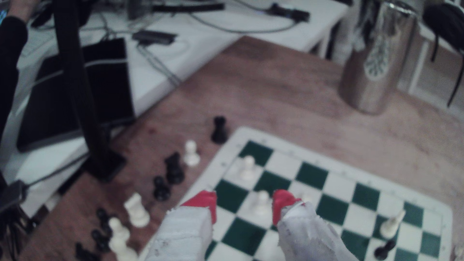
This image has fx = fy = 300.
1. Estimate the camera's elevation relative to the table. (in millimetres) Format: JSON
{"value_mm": 263}
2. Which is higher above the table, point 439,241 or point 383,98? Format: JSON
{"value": "point 383,98"}
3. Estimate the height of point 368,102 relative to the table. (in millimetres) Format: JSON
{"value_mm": 18}
